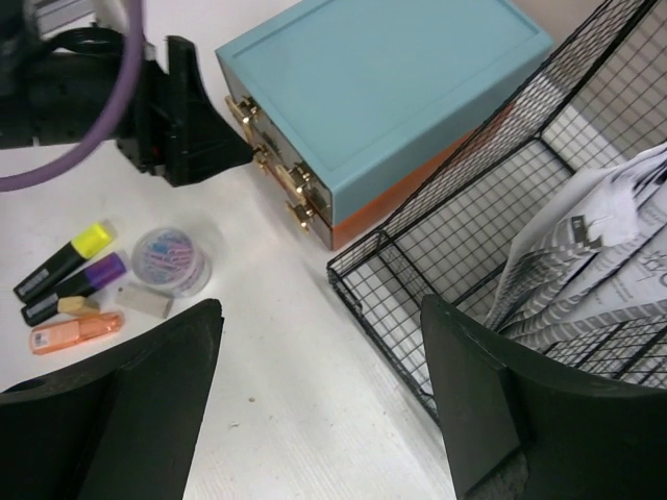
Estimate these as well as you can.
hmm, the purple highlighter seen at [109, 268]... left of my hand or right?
Left
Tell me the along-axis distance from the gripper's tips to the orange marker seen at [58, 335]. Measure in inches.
Around 4.4 inches
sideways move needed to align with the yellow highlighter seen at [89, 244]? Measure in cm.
Left: 24.8 centimeters
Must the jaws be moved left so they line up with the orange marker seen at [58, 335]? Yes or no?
Yes
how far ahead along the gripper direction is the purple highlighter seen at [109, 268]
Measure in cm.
Around 17.4 centimeters
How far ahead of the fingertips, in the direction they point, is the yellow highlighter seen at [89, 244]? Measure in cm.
Around 19.7 centimeters
